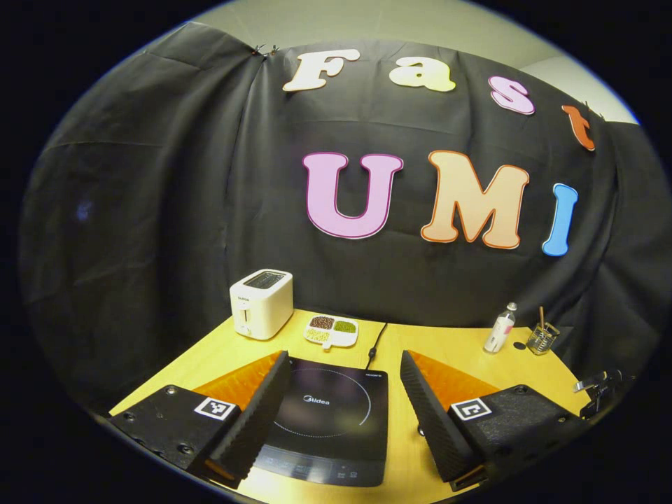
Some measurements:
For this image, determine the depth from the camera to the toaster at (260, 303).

52.2 cm

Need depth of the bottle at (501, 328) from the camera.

47.8 cm

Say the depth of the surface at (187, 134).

50.5 cm

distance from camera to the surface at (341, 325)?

66.3 cm

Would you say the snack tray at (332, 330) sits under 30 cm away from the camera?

No

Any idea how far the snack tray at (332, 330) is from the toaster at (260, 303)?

24.0 cm

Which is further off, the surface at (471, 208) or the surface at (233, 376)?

The surface at (471, 208)

